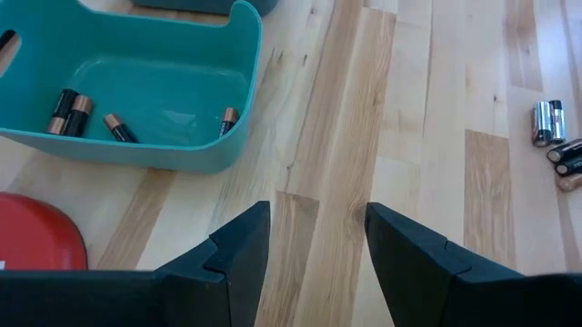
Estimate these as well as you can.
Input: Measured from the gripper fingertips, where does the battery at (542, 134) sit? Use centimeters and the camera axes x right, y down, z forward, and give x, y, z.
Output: (24.0, -5.1, 18.3)
